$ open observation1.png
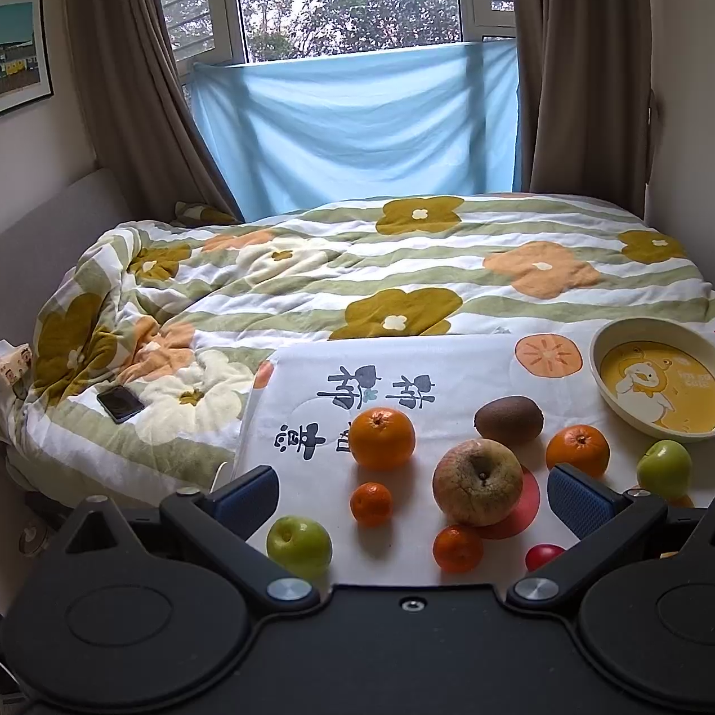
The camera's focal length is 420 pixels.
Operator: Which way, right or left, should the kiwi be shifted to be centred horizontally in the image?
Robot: left
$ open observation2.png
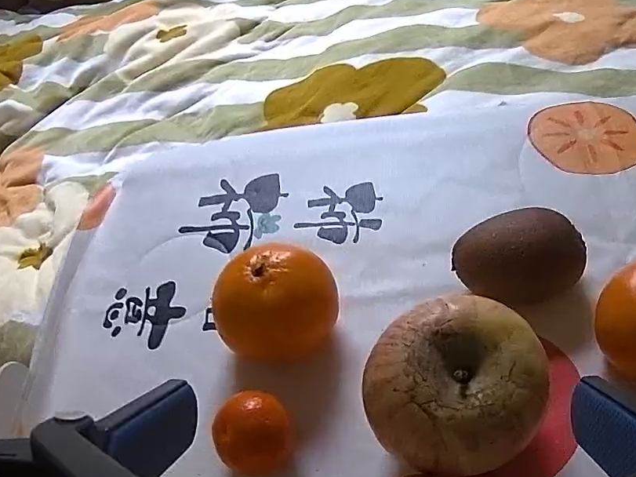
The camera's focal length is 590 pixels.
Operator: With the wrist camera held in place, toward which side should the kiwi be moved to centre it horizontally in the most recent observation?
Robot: left
